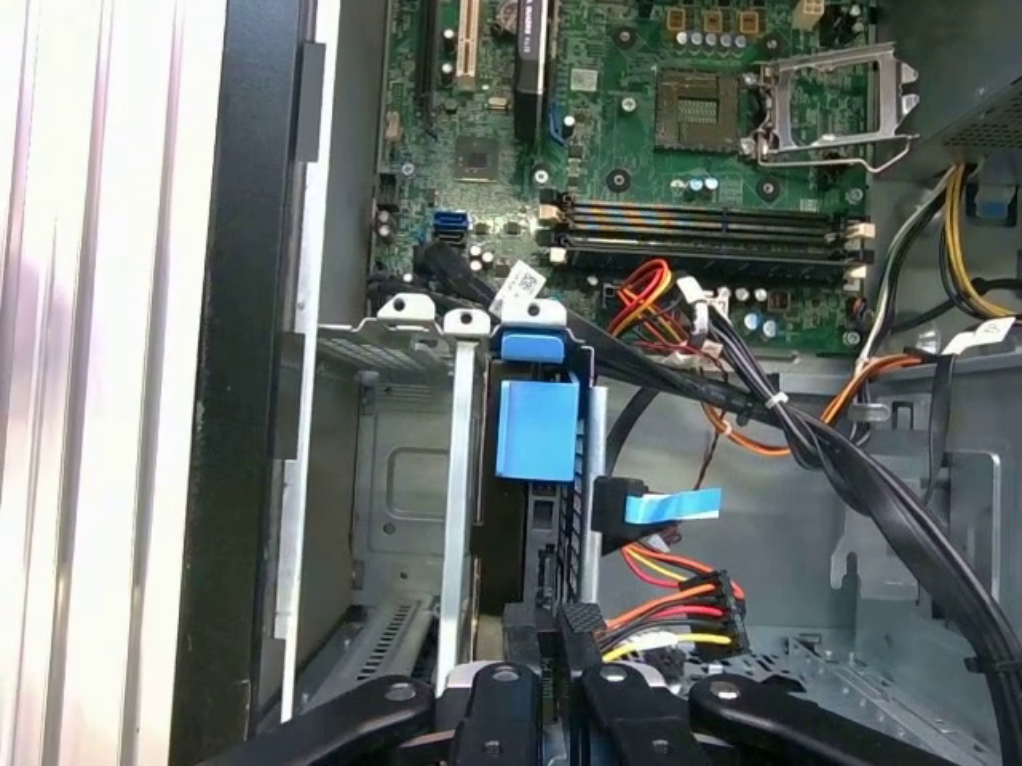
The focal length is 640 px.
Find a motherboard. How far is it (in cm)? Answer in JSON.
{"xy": [577, 139], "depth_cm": 31.6}
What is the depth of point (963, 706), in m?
0.236
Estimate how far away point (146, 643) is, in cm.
32.3
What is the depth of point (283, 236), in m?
0.156
